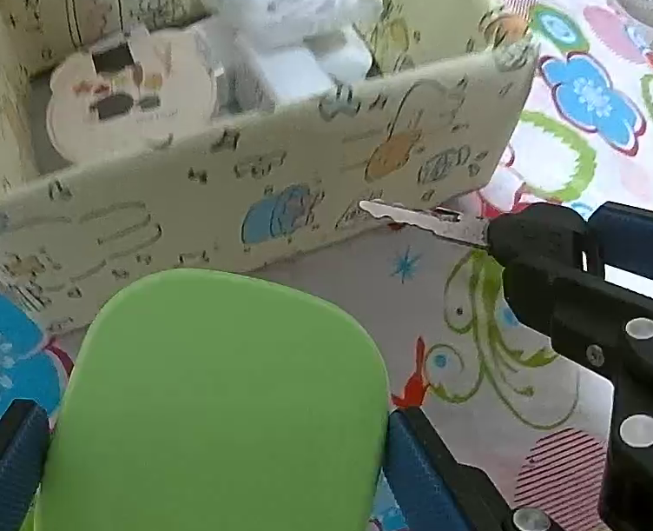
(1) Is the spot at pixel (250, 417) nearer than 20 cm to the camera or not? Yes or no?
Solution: Yes.
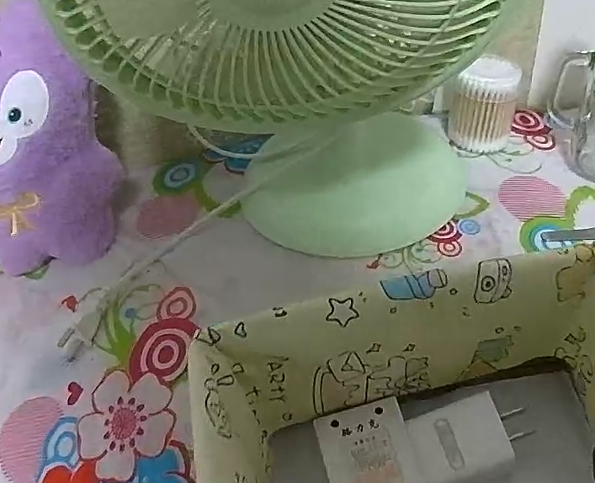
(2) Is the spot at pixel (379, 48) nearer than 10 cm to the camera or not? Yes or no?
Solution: No.
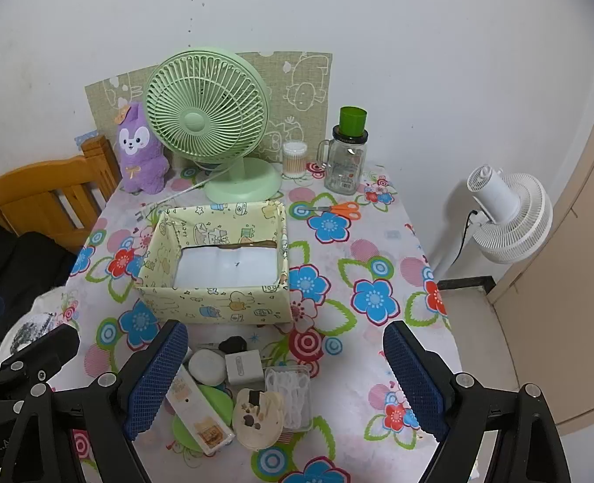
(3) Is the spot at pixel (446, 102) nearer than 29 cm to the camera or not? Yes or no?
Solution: No.
